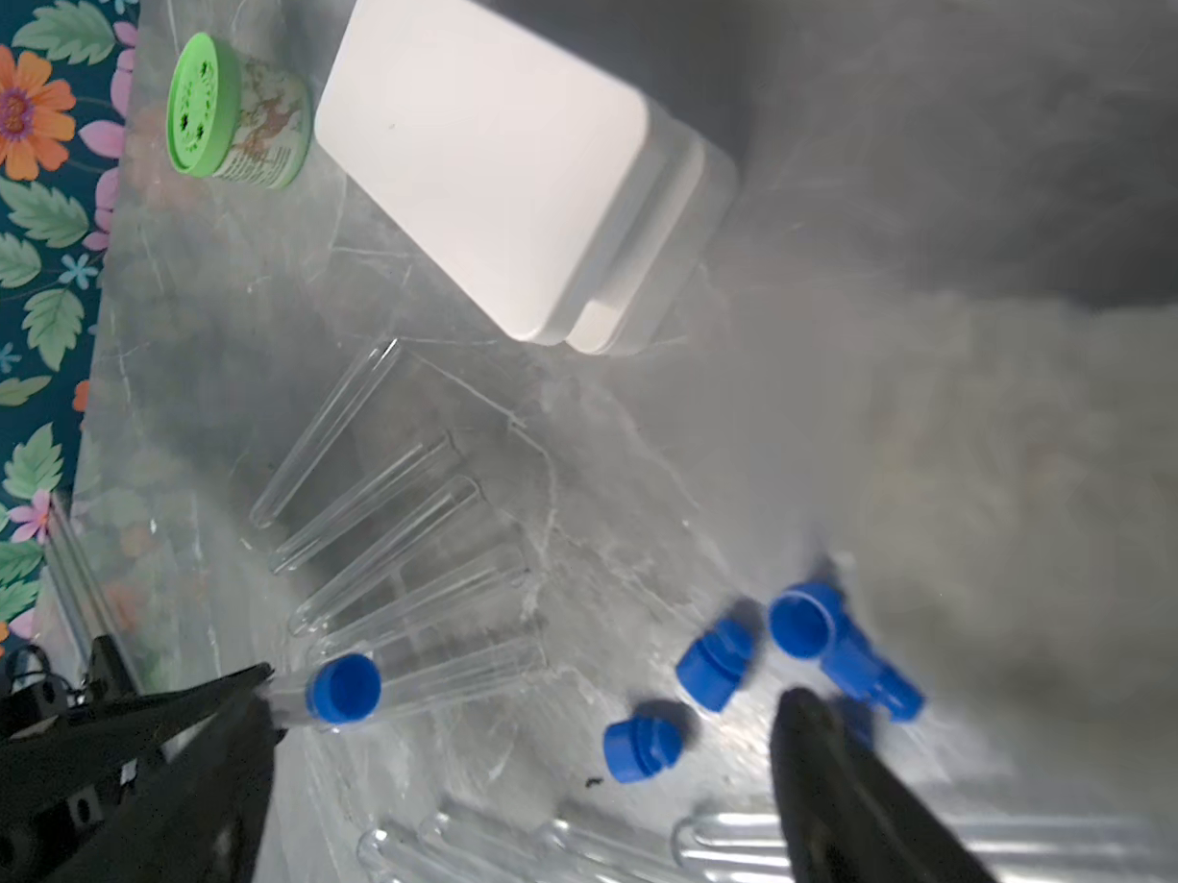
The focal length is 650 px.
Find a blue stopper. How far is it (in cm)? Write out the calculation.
Location: (714, 668)
Endpoints: (691, 696), (744, 630)
Size in the image = sqrt((744 - 691)^2 + (696 - 630)^2) = 85 px
True size: about 2.2 cm
Depth = focal length * true size / size in the image = 650 * 2.2 / 85 = 16.8 cm
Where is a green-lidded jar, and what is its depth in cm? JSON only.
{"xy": [239, 131], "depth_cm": 32.8}
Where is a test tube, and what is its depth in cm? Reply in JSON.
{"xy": [374, 363], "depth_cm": 30.4}
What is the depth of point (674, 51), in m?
0.20
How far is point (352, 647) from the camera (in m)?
0.30
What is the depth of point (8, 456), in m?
0.66
